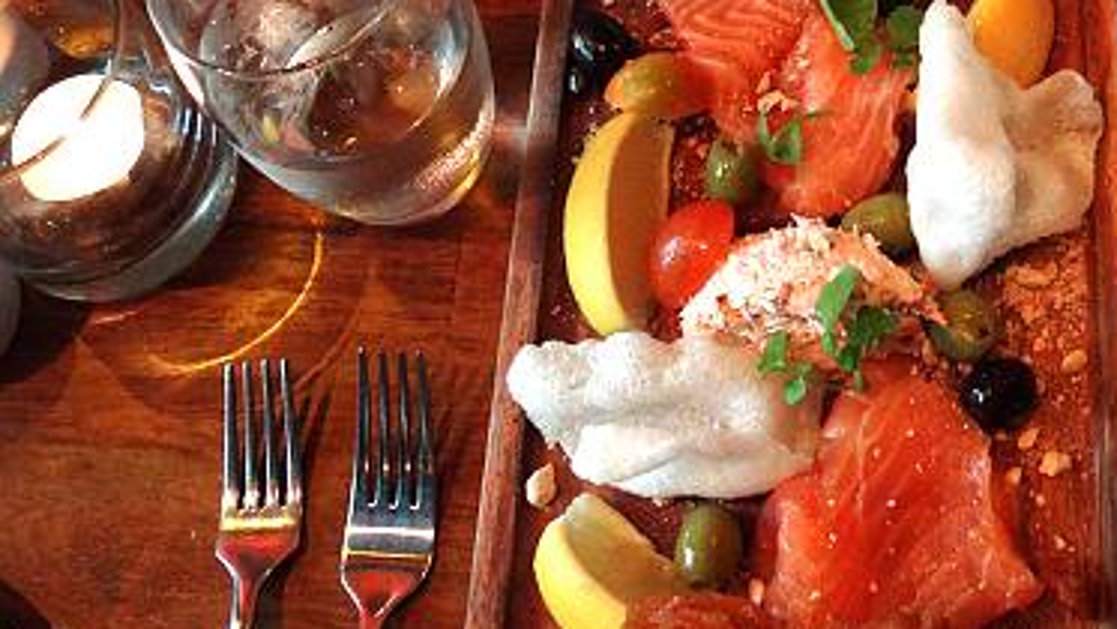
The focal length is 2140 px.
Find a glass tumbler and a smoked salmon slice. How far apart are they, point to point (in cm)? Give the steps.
Glass tumbler: pixel (324, 34), depth ≈ 59.0 cm
Smoked salmon slice: pixel (893, 519), depth ≈ 56.3 cm
Offset in the image plane ≈ 20.2 cm
Depth offset = 59.0 − 56.3 = 2.7 cm
Distance = √(offset in the image plane² + depth offset²) = √(20.2² + 2.7²) = 20.4 cm
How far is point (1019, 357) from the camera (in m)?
0.585
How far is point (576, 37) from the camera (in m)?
0.620
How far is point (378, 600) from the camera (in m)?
0.569
